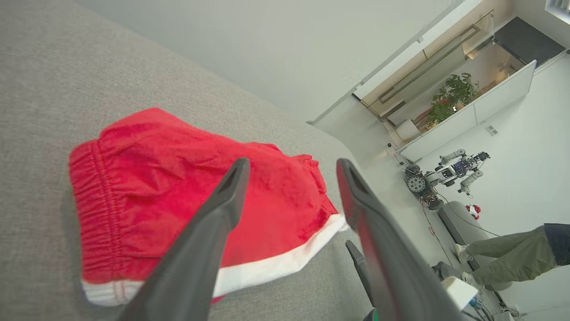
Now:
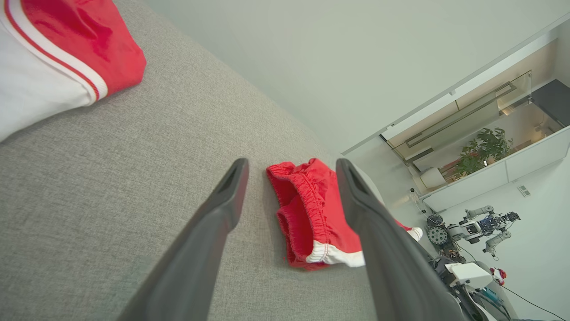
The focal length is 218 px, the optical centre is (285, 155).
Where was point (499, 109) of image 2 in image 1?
[464, 54]
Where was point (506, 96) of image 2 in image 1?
[470, 39]
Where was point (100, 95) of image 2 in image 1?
out of view
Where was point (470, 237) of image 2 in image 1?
[445, 181]
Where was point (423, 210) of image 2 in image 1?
[400, 162]
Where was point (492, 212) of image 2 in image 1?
[464, 155]
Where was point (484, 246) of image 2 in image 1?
[459, 187]
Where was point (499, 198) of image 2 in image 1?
[470, 140]
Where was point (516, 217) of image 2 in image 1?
[487, 156]
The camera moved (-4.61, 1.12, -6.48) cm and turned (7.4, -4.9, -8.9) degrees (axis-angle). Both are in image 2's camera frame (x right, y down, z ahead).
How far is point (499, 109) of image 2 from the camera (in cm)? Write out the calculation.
In image 1: (464, 54)
Lens distortion: too large to triangulate
Depth by eye ≈ 328.0 cm
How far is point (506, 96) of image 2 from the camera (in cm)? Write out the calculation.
In image 1: (470, 39)
Lens distortion: too large to triangulate
Depth by eye ≈ 311.2 cm
